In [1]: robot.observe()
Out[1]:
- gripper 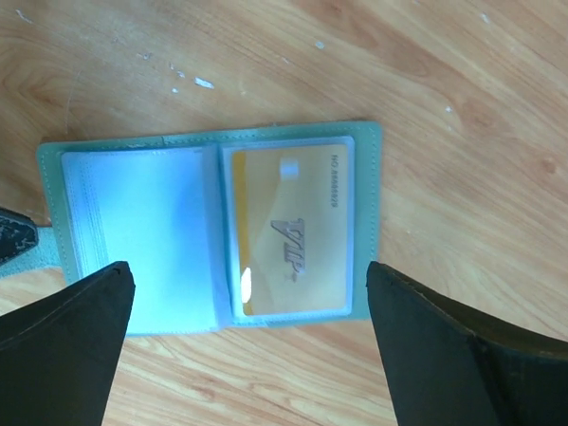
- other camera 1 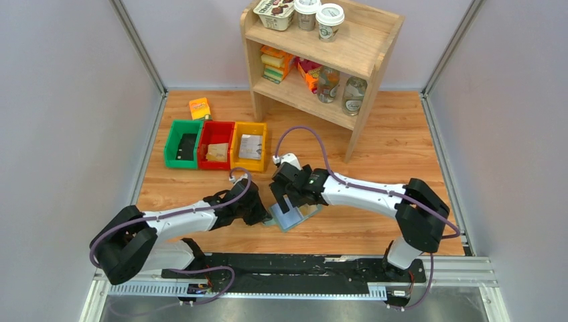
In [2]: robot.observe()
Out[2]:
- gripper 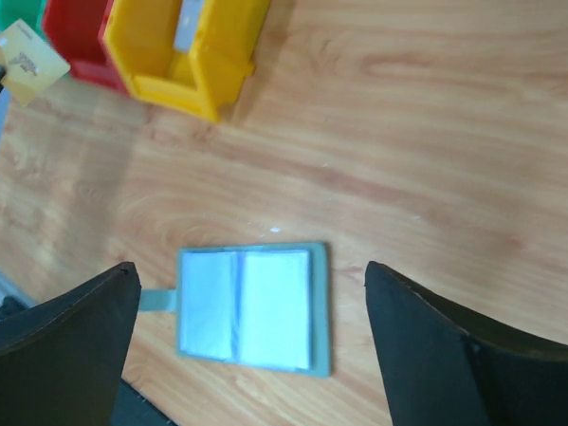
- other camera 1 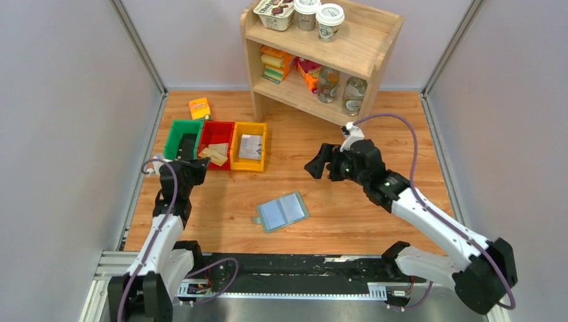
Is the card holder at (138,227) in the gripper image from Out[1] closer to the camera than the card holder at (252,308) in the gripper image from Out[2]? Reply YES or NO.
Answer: YES
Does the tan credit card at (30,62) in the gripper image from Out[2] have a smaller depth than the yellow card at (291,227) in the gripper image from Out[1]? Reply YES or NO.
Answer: NO
